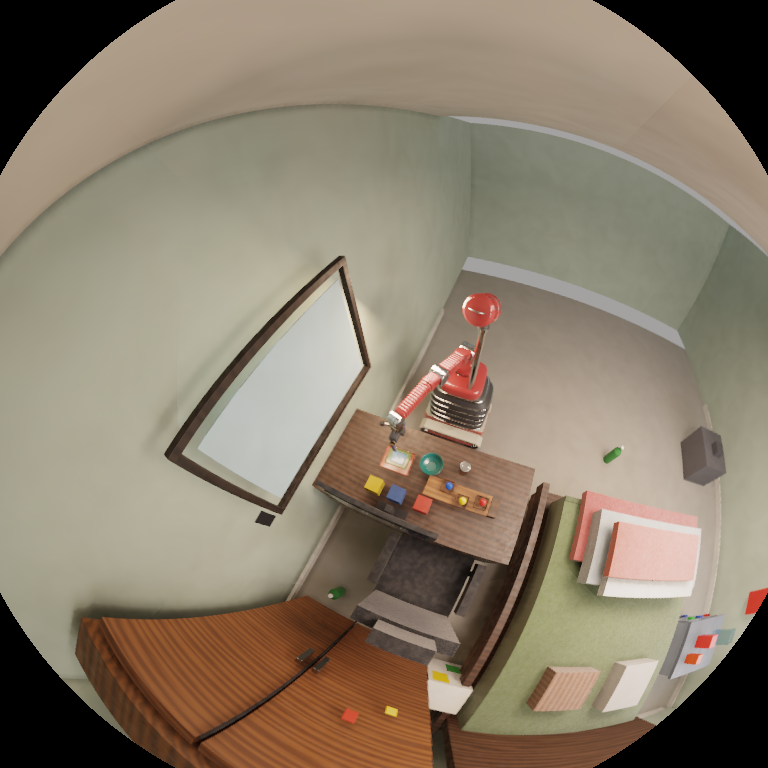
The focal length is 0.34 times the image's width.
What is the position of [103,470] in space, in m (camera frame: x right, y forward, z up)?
(-0.817, 0.420, -0.252)

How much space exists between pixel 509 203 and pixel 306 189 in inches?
164.70

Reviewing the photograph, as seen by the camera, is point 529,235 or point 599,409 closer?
point 599,409

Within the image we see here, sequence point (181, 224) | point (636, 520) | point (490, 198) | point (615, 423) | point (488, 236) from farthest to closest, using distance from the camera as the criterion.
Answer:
point (488, 236)
point (490, 198)
point (615, 423)
point (636, 520)
point (181, 224)

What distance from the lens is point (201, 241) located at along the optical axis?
57.3cm

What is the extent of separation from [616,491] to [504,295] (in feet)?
10.616

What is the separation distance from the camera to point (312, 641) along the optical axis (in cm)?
95.6

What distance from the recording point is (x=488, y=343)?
10.453 ft

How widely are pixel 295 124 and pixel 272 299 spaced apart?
74.8 cm

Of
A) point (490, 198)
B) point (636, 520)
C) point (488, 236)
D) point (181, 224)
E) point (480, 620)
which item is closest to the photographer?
point (181, 224)

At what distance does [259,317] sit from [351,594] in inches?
86.60

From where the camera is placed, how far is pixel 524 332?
10.626ft

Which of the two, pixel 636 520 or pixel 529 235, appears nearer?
pixel 636 520

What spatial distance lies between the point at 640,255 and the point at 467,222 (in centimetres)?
330.2

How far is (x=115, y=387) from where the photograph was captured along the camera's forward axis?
44.9 centimetres

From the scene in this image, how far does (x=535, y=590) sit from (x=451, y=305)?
11.811 ft

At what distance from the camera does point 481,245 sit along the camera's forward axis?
14.063 feet

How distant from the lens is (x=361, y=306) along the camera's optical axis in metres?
1.587

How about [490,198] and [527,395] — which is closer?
[527,395]

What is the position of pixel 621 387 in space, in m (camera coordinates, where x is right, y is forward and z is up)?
(3.157, 2.498, -0.047)

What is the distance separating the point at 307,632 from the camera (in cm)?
104.2

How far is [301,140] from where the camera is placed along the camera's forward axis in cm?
69.2

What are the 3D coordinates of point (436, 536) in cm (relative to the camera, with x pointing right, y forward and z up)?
(21.5, 93.9, -62.3)
